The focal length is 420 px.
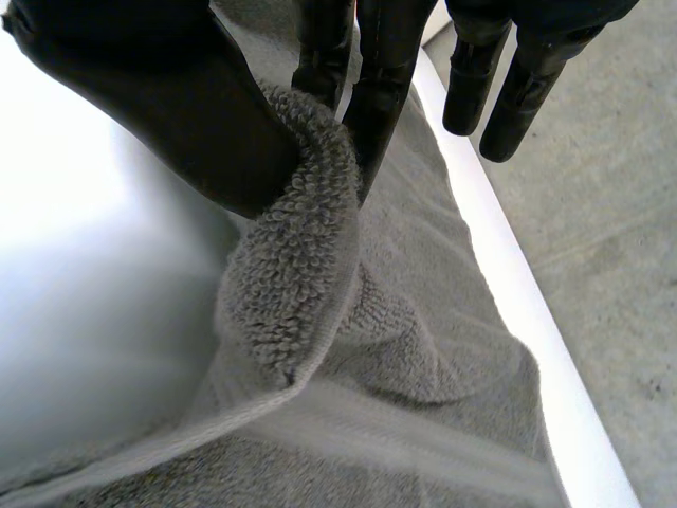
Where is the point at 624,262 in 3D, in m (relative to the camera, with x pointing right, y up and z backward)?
(0.401, -0.017, -0.572)

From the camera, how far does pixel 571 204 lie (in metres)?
0.640

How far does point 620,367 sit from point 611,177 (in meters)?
0.272

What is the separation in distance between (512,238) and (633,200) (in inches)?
6.65

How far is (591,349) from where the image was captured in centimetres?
57.4

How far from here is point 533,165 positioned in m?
0.697

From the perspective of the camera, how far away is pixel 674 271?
0.531 metres

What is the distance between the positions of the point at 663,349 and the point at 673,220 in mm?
169

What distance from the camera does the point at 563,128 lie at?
2.222 ft

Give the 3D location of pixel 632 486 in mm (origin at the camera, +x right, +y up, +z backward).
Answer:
(366, -290, -509)

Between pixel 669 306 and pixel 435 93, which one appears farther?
pixel 435 93

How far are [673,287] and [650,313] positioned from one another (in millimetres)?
43

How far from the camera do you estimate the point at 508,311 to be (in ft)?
1.654

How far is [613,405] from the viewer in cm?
54.3

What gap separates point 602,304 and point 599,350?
0.065 meters

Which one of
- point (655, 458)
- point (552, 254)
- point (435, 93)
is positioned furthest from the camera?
point (435, 93)

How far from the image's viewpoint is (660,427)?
505mm

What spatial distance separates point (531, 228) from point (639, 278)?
167mm

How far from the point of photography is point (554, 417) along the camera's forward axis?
0.444 m

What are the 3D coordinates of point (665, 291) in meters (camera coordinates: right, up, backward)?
(0.427, -0.053, -0.532)

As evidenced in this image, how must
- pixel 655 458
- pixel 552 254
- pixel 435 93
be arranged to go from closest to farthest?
pixel 655 458 → pixel 552 254 → pixel 435 93

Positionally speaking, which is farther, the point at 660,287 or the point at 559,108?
the point at 559,108

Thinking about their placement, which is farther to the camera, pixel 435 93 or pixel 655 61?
pixel 435 93
